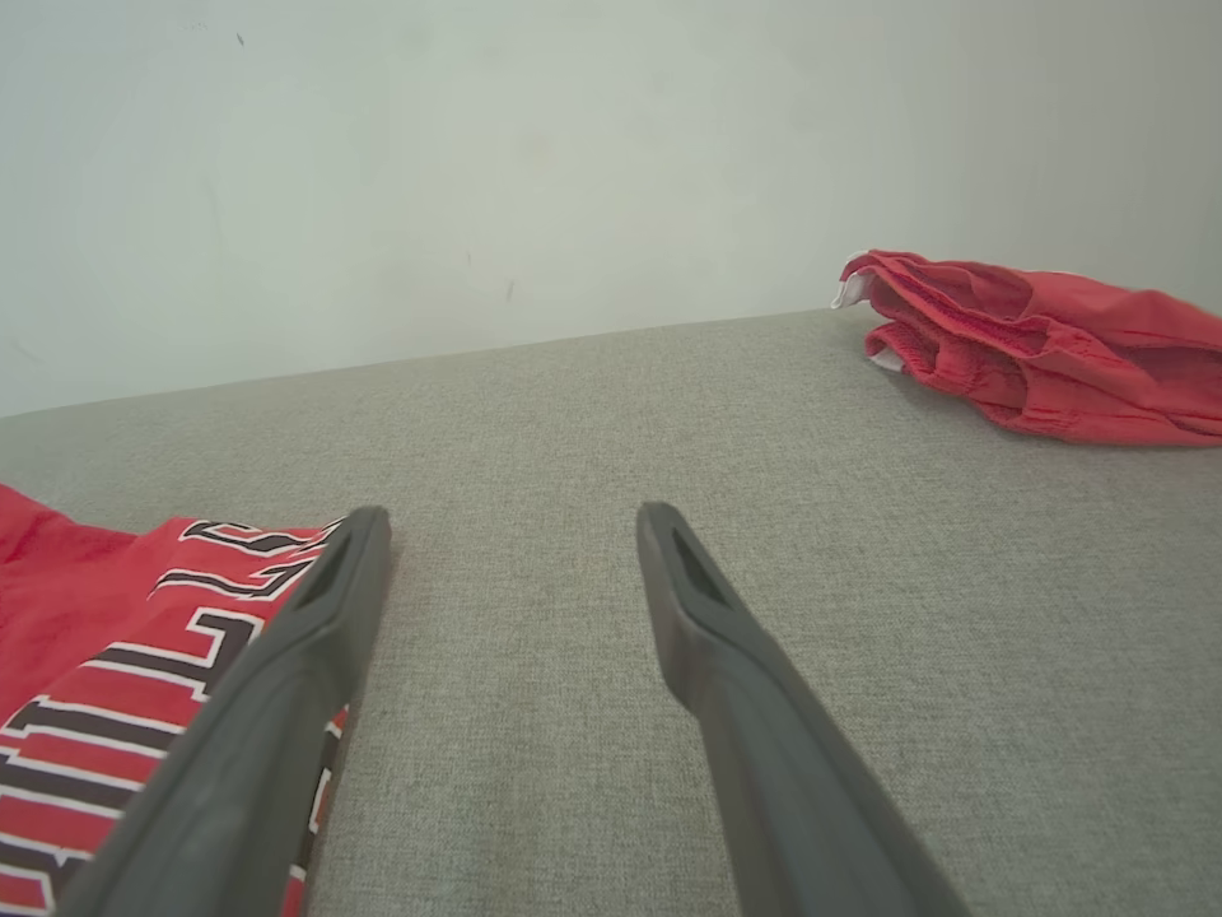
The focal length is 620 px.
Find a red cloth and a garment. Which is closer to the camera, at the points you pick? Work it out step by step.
Red cloth: pixel (1095, 350), depth ≈ 23.6 cm
Garment: pixel (12, 674), depth ≈ 19.8 cm
Comparison: 19.8 < 23.6
Closer to the camera: garment
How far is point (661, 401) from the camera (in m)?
0.333
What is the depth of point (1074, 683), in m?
0.171
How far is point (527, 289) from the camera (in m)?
0.608
